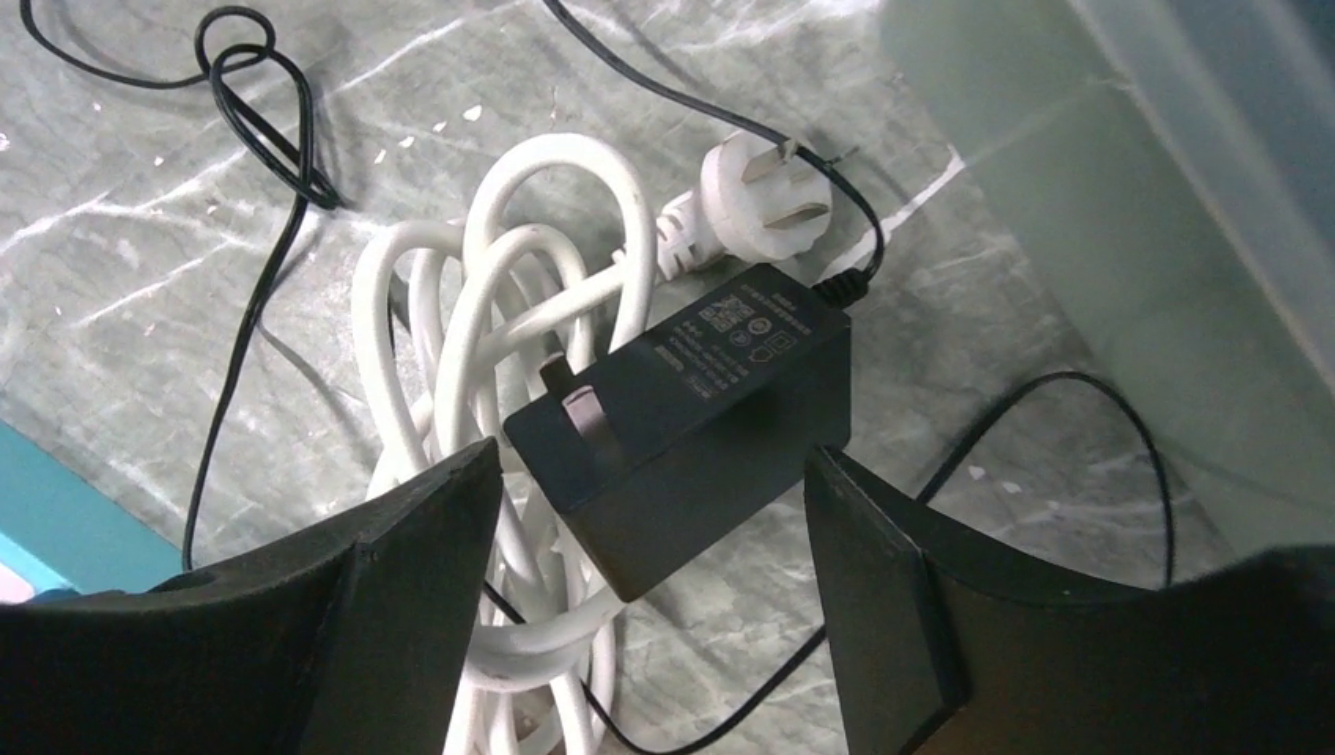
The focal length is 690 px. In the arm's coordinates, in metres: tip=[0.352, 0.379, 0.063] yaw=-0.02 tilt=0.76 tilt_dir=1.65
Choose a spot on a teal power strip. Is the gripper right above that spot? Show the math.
Teal power strip: at (76, 546)
Spot straight below the gripper: (653, 459)
Error right in the image ≈ -0.173 m
Error up in the image ≈ -0.035 m
Image right, in the arm's axes = (cos(yaw), sin(yaw)) = (cos(-0.02), sin(-0.02)) = (1.000, -0.020)
Image up, in the arm's axes = (-sin(yaw), cos(yaw)) = (0.020, 1.000)
Move = error right × image right + error up × image up = -0.173 × (1.000, -0.020) + (-0.035) × (0.020, 1.000) = (-0.174, -0.032) m
New position = tip + move = (0.352, 0.379) + (-0.174, -0.032) = (0.178, 0.347) m
Length of the move = √((-0.174)² + (-0.032)²) = 0.177 m
Lined up (within 0.02 m)? 0.177 ≥ 0.02, so no
